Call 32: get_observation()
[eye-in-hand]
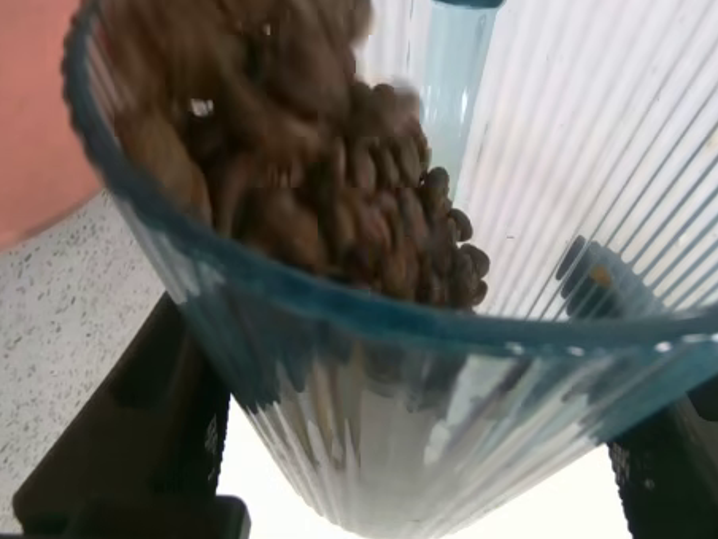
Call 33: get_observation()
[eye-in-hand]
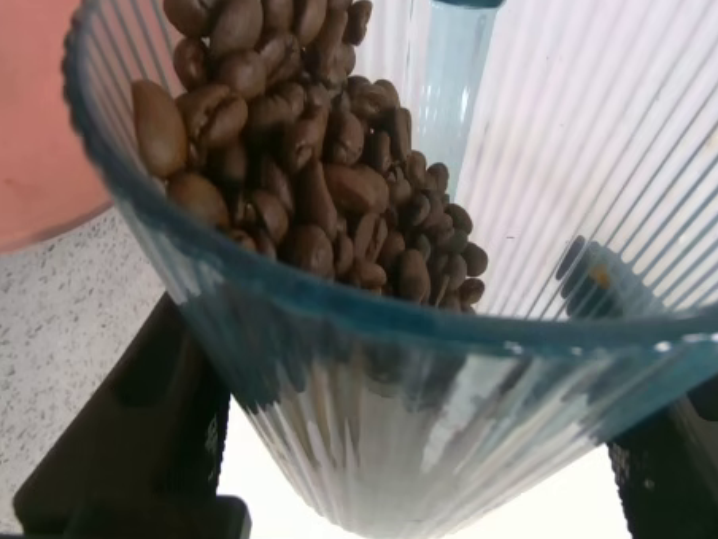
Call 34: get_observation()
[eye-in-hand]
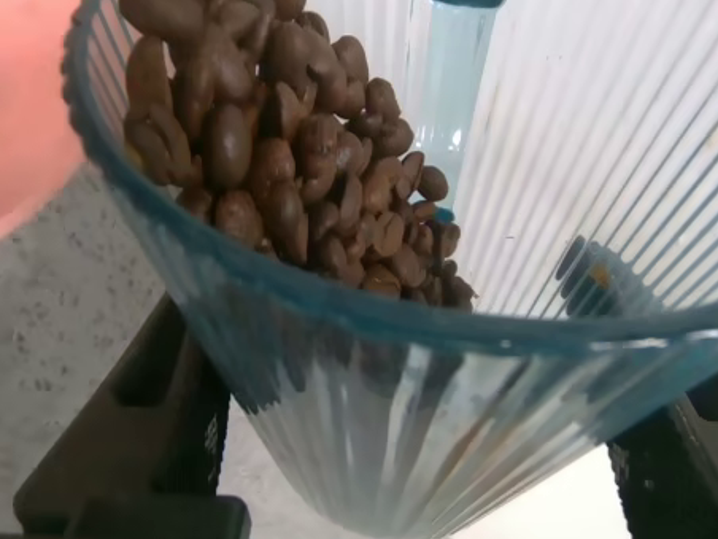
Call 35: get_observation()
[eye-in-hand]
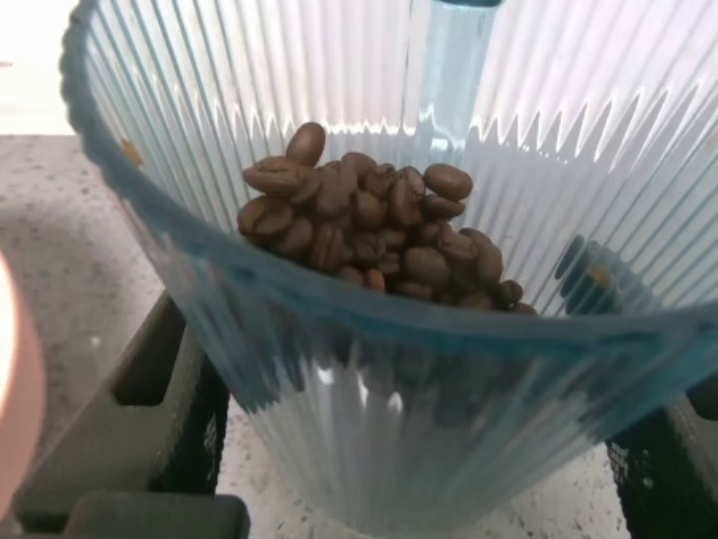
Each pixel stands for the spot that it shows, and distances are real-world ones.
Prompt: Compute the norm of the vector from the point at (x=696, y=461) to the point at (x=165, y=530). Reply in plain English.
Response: Approximately 7.3 cm.

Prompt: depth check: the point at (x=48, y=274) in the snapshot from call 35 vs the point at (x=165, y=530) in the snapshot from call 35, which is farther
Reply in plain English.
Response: The point at (x=48, y=274) in the snapshot from call 35 sits farther back.

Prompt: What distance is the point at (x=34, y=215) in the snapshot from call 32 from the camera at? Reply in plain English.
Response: About 8.4 cm from the camera.

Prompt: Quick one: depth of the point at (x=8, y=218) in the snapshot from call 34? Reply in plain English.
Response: About 9.5 cm.

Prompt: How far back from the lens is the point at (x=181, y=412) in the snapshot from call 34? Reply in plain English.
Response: Roughly 7.7 cm.

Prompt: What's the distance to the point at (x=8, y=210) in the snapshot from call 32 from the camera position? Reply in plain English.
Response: About 8.2 cm.

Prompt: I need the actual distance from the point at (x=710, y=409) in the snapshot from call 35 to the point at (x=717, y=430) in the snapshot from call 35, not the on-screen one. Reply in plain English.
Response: Roughly 0.6 cm in a straight line.

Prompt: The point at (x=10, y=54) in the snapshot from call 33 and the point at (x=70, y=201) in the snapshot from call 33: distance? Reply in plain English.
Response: approx 4.4 cm

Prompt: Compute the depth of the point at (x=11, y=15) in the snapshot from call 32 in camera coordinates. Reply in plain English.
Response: I'd estimate 10.6 cm.

